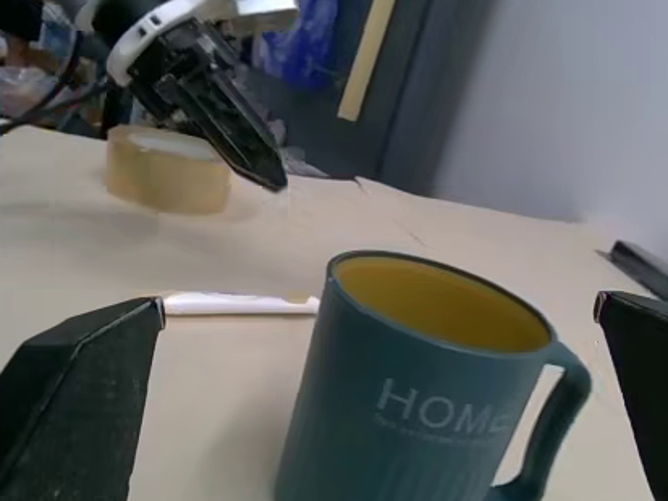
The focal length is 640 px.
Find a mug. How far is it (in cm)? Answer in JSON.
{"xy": [427, 359], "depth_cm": 17.7}
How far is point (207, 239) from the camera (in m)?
0.459
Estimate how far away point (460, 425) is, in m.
0.186
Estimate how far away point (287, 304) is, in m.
0.370
